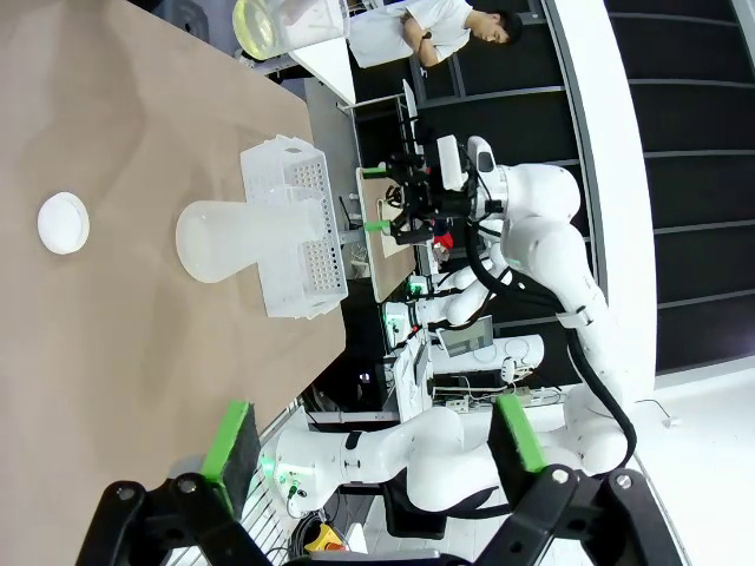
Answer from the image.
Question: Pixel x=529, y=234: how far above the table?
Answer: 16.5 in

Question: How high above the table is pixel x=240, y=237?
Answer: 2.5 in

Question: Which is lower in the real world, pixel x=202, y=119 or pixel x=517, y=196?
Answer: pixel x=202, y=119

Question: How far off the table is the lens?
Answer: 13.0 in

